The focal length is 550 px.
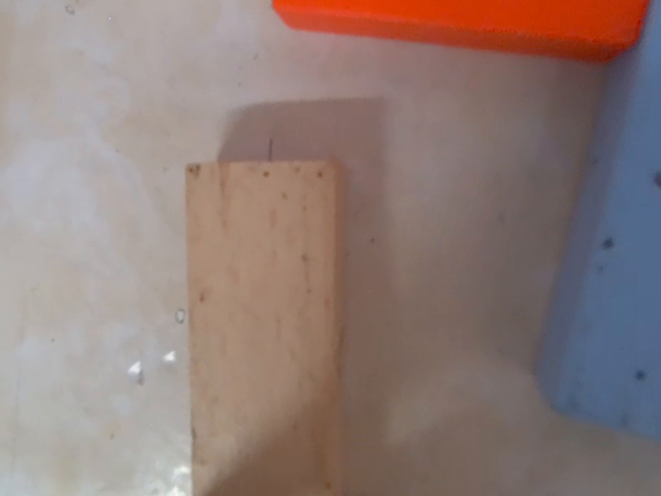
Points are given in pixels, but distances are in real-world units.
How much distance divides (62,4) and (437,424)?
0.333ft

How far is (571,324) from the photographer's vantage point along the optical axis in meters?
0.083

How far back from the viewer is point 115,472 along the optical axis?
0.109 meters

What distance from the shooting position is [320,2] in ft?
0.272

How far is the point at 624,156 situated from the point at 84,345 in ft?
0.323

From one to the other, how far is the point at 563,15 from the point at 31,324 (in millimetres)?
108

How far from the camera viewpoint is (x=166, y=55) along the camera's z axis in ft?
0.325

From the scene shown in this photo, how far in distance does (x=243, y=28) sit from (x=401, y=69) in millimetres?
29

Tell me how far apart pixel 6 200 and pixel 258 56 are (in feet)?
0.196

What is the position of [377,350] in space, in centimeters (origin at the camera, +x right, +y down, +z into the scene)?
(0.8, 1.7, 10.0)

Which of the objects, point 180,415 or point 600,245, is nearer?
point 600,245

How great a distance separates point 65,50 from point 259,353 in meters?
0.068

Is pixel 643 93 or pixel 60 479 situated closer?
pixel 643 93

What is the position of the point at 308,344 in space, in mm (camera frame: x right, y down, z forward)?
(-4, 13, 81)

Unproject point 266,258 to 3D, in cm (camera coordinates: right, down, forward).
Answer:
(-1.0, 0.1, 8.1)

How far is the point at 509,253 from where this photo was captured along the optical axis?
0.313 ft

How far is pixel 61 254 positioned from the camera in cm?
10.6

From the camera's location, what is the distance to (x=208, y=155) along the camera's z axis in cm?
10.0

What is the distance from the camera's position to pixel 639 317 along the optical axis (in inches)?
3.17

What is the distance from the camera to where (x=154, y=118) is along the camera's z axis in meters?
0.101
